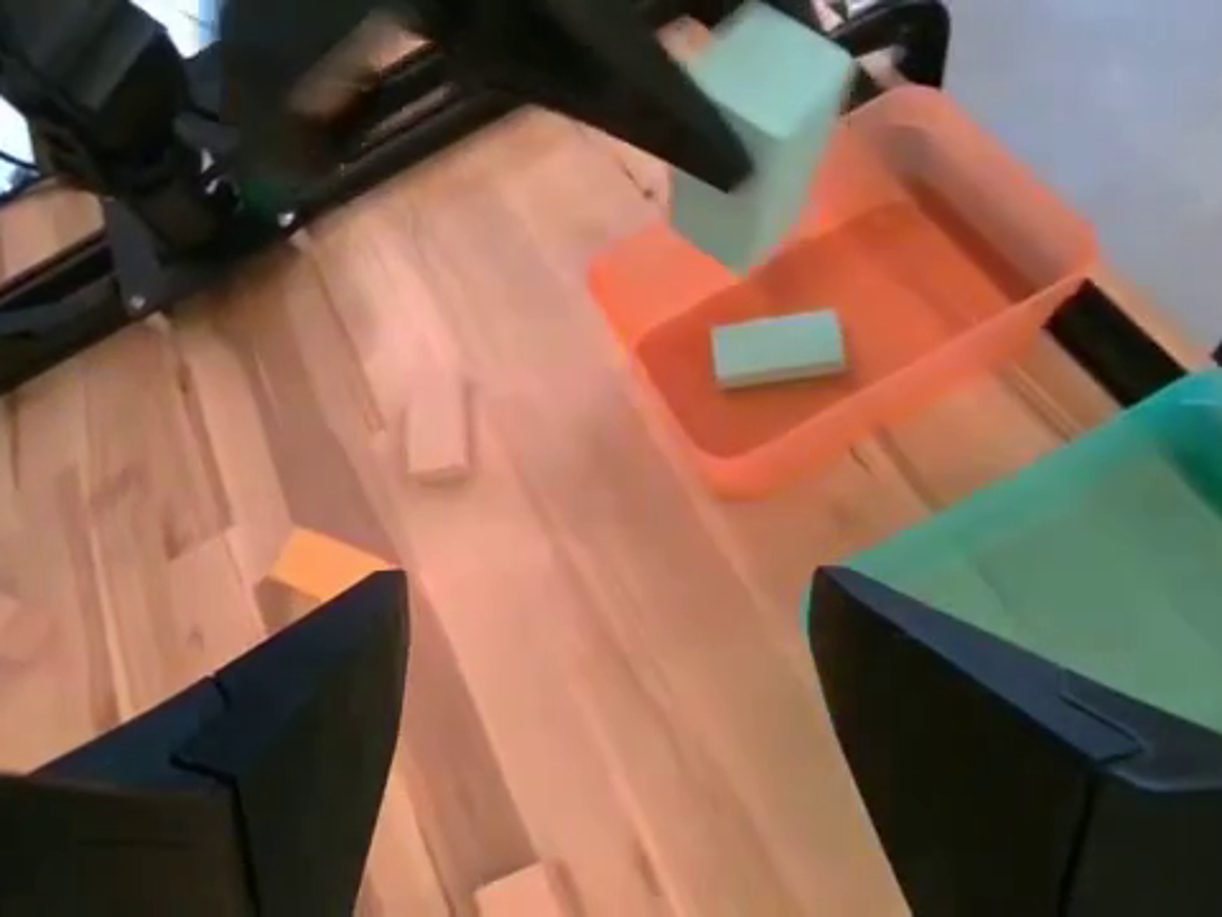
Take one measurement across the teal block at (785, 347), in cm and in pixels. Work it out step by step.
Actual span: about 6.1 cm
Edges: (714, 358), (840, 340)
Span in pixels = sqrt((840 - 714)^2 + (358 - 340)^2) = 127 px
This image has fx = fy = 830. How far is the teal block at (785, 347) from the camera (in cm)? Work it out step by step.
Depth = focal length * actual span / span in pixels = 830 * 6.1 / 127 = 39.9 cm
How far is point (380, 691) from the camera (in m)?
0.09
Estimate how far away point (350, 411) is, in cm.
47.7
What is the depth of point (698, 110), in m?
0.20
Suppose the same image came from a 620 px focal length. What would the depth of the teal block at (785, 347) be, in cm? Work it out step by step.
Depth = focal length * actual span / span in pixels = 620 * 6.1 / 127 = 29.8 cm
